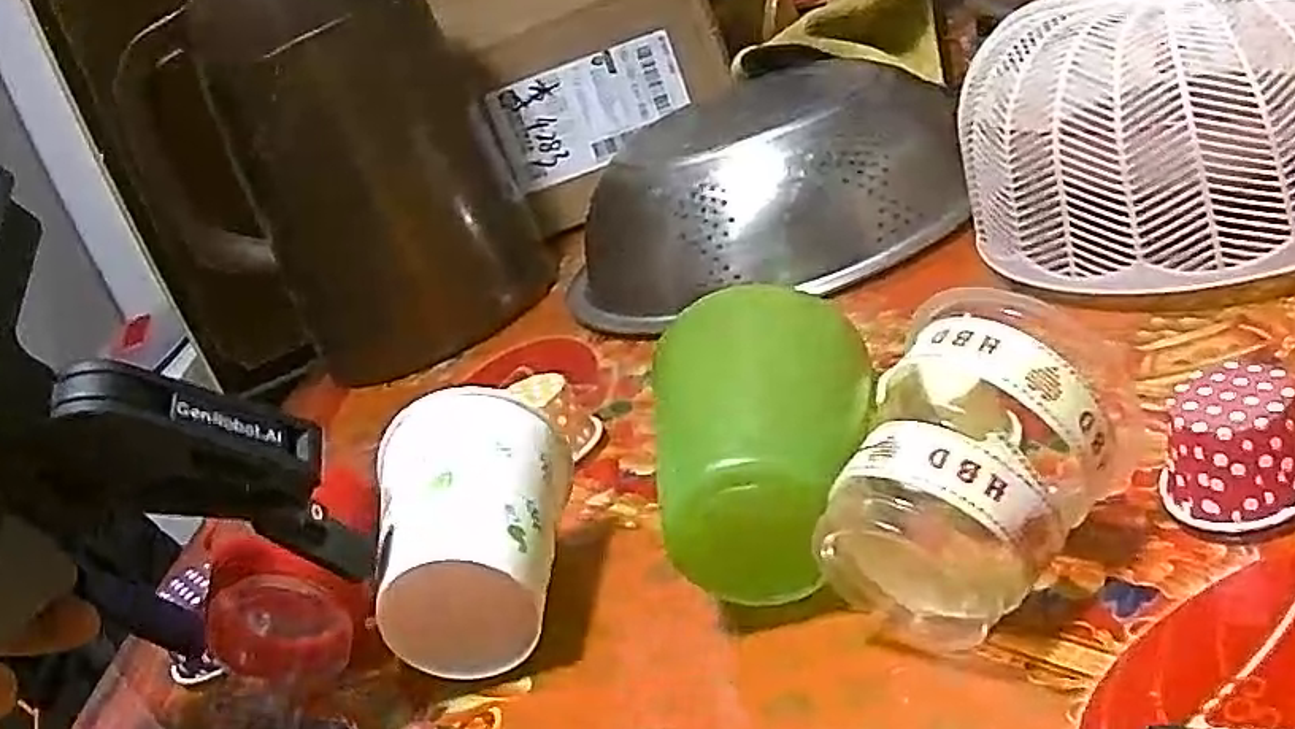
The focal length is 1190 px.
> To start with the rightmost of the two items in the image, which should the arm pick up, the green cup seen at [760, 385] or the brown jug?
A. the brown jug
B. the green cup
B.
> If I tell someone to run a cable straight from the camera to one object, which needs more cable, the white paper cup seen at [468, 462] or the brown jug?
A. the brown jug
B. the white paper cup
A.
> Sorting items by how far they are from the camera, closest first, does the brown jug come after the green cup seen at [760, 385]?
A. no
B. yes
B.
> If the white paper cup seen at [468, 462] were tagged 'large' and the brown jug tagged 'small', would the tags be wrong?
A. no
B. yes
B.
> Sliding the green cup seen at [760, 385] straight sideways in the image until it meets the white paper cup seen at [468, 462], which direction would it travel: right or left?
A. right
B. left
B.
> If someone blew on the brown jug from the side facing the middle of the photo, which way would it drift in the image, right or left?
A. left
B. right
A.
